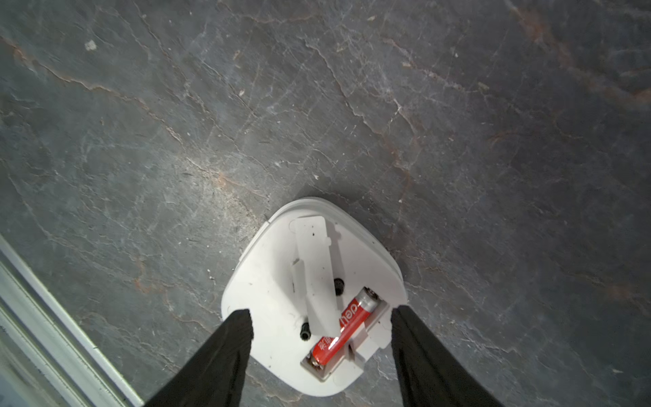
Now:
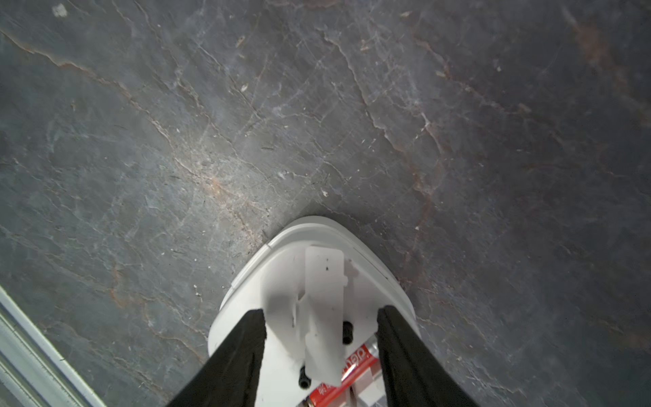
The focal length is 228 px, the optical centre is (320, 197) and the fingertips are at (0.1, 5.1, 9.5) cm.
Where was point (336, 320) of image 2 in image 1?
[328, 278]
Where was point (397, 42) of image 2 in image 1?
[367, 42]
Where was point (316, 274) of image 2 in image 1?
[306, 240]
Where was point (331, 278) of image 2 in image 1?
[318, 241]
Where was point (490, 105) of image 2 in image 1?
[453, 87]
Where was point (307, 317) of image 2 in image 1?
[304, 280]
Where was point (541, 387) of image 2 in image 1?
[534, 345]
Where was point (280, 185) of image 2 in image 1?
[277, 172]
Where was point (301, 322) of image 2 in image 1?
[300, 286]
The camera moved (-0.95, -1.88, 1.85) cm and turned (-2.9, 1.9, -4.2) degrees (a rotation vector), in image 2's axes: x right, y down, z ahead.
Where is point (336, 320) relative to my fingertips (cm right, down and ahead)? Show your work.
Match in image 1: (328, 278)
Lens distortion: small
Without the rotation = (328, 278) rotated by (2.9, -1.9, 4.2) degrees = (315, 265)
Parallax in y = 265 - 320 = -55 px
Pixels from centre = 265 - 197 = 68 px
Depth = (focal length * move down - pixels from centre * move ahead) / parallax = (228 * (-1.88) - 68 * 1.85) / (-55) = (-428.64 - 125.8) / (-55) = -554.44 / (-55) = 10.1 cm
Right of the camera ~ 0.7 cm
Down from the camera ~ 5.1 cm
From the fingertips = (right, down, depth) - fingertips = (0.7, 5.1, 10.1) - (0.1, 5.1, 9.5) = (0.6, 0.0, 0.6) cm
Would closing now pinch that exact spot? maybe
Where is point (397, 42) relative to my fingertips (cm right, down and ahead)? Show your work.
Match in image 1: (367, 42)
Lens distortion: small, but non-square pixels can throw off triangulation
Depth by eye ~ 12.0 cm
Right of the camera ~ 4.1 cm
Down from the camera ~ -7.6 cm
From the fingertips = (right, down, depth) - fingertips = (4.1, -7.6, 12.0) - (0.1, 5.1, 9.5) = (4.0, -12.7, 2.5) cm
Would closing now pinch that exact spot? no
